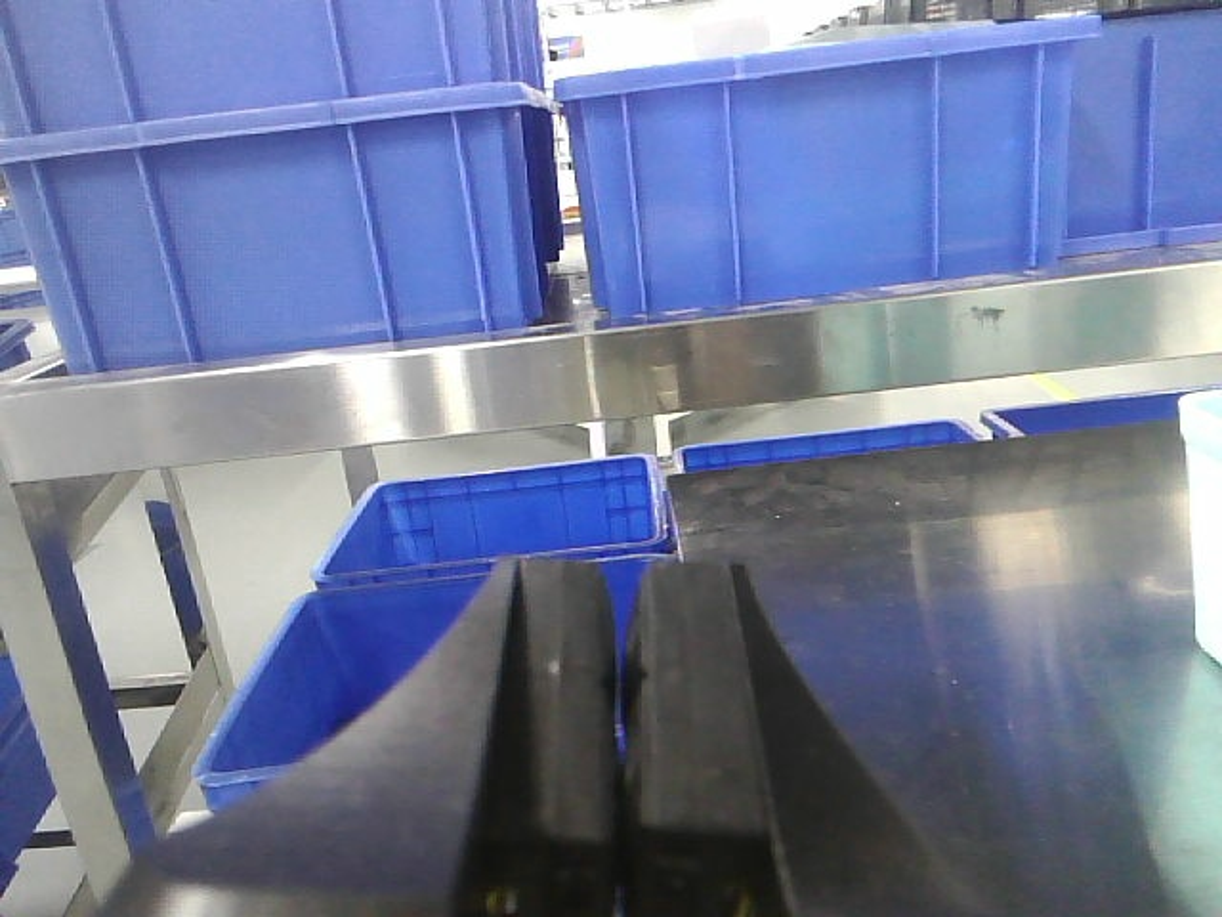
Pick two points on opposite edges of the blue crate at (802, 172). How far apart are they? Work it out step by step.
True span ≈ 31.1 cm
Opposite edges: (582, 201), (1066, 138)
Apparent span = √((1066 − 582)² + (201 − 138)²) = 488 px
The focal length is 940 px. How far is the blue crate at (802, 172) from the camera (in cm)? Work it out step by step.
Depth = focal length × true span / apparent span = 940 × 31.1 / 488 = 59.9 cm
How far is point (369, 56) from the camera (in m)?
0.579
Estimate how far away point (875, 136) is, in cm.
60.5
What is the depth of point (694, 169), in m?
0.612
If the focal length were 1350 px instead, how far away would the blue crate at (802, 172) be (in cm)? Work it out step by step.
Depth = focal length × true span / apparent span = 1350 × 31.1 / 488 = 86.0 cm
